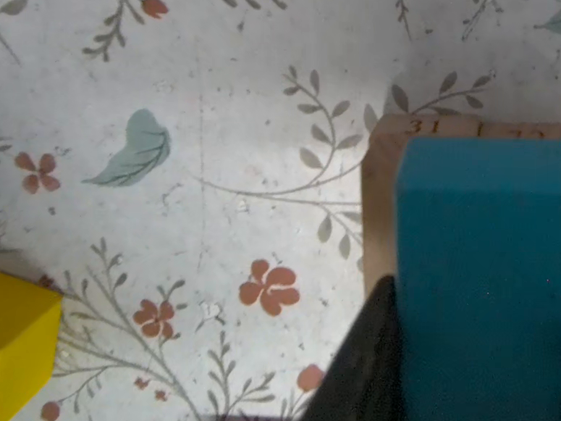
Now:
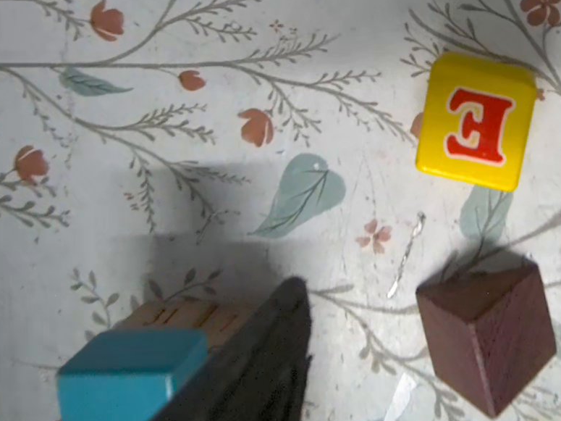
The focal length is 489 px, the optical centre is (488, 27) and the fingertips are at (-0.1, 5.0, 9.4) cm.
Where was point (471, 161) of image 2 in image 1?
out of view
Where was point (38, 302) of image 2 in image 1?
[240, 109]
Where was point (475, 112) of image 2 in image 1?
out of view
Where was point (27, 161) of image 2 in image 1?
out of view
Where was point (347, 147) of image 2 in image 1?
out of view
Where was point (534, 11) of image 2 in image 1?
out of view
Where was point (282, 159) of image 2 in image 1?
out of view
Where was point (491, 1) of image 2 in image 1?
out of view
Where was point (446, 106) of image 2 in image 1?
out of view
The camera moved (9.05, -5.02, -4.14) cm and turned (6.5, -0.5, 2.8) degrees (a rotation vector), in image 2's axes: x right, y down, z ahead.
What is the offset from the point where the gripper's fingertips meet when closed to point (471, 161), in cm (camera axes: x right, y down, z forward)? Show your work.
In image 1: out of view, so can't triangulate
Depth by eye ≈ 13.2 cm
Right of the camera ≈ -0.4 cm
Down from the camera ≈ 3.4 cm
Offset = (right, down, depth) - fingertips = (-0.4, 3.4, 13.2) - (-0.1, 5.0, 9.4) = (-0.3, -1.6, 3.8) cm
Between the fingers? no
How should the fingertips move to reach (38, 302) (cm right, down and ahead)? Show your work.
In image 1: (240, 109)
Lens distortion: small
With the camera's turn undone = (240, 109) rotated by (-6.5, 0.5, -2.8) degrees = (244, 179)
Parallax in x = 244 - 38 = 206 px
Pixels from centre = 244 - 488 = -244 px
Depth = (focal length · move right - pixels from centre · move ahead) / parallax = (489 · 9.05 - (-244) · (-4.14)) / 206 = (4425.45 - 1010.16) / 206 = 3415.29 / 206 = 16.6 cm
Right of the camera ≈ -15.3 cm
Down from the camera ≈ 8.8 cm
Offset = (right, down, depth) - fingertips = (-15.3, 8.8, 16.6) - (-0.1, 5.0, 9.4) = (-15.2, 3.8, 7.2) cm
Between the fingers? no
